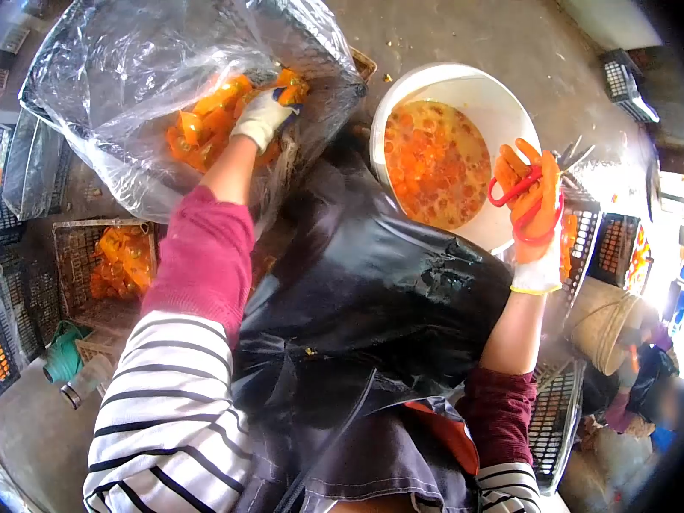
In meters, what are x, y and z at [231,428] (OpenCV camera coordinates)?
(-0.059, 0.097, 0.115)

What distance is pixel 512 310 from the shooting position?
11.08 inches

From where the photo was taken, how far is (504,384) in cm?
24.8

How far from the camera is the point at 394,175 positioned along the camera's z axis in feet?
1.576

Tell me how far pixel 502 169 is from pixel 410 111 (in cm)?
26.0

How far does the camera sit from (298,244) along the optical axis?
286mm

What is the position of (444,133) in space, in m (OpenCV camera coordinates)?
(0.218, -0.251, 0.475)

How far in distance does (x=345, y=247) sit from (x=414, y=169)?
0.302 m

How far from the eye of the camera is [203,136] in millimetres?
371

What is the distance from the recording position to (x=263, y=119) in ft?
1.115

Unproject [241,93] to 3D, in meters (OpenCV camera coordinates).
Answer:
(-0.192, -0.321, 0.418)

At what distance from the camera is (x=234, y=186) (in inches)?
11.16

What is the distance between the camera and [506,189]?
30.0 centimetres

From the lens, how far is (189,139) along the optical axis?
34.4 cm

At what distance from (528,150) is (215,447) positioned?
1.415ft
